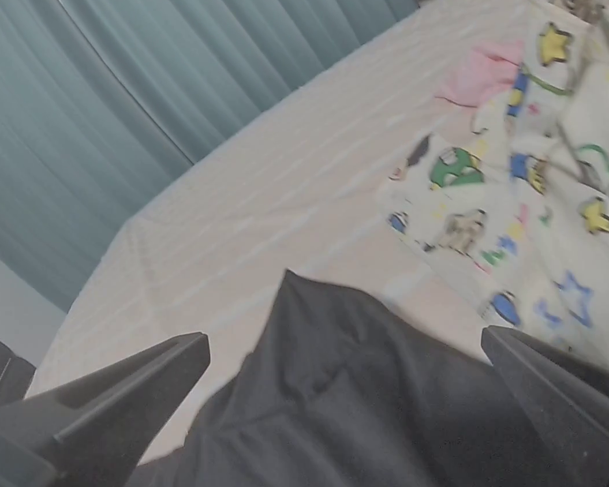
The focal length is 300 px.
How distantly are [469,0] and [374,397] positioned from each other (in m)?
0.87

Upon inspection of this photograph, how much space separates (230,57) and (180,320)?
119.4 centimetres

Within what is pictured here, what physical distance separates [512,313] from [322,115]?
52.0cm

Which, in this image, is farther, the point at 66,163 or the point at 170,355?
the point at 66,163

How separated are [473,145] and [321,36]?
1.22 metres

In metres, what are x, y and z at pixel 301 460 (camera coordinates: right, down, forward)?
(-0.004, 0.118, 0.148)

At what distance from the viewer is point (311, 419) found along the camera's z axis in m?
0.16

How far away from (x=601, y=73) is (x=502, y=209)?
9.5cm

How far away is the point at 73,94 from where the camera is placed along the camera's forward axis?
1.13 m

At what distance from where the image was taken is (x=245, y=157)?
0.69m

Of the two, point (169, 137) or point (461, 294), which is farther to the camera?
point (169, 137)

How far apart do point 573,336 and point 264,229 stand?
326 millimetres

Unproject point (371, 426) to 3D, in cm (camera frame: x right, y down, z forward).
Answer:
(3.1, 9.1, 13.8)

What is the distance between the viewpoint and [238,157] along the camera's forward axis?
2.398 ft

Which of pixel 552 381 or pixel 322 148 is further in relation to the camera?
pixel 322 148

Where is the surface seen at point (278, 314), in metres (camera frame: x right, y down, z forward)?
(-0.017, 0.046, 0.196)

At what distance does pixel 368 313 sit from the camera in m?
0.16

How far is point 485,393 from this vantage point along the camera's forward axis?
10.9 centimetres

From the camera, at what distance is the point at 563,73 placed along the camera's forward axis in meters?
0.10

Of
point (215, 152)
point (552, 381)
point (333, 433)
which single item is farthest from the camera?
point (215, 152)

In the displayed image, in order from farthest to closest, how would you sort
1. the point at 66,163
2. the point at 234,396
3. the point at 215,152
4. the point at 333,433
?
1. the point at 66,163
2. the point at 215,152
3. the point at 234,396
4. the point at 333,433

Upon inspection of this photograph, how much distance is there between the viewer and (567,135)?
0.12 metres

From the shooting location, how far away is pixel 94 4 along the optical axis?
90.5 centimetres
